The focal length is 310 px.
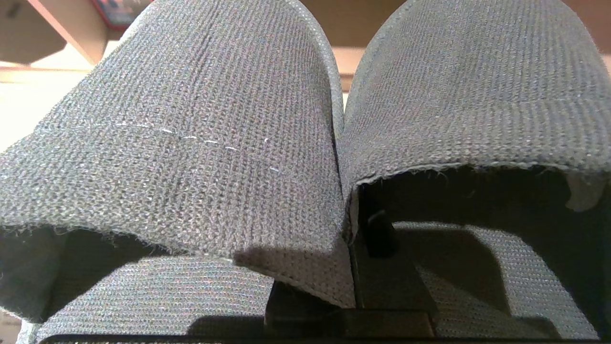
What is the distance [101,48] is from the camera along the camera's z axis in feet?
2.168

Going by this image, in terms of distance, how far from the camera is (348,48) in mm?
670

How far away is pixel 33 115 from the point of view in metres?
0.706

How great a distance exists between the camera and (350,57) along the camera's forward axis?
2.173 feet
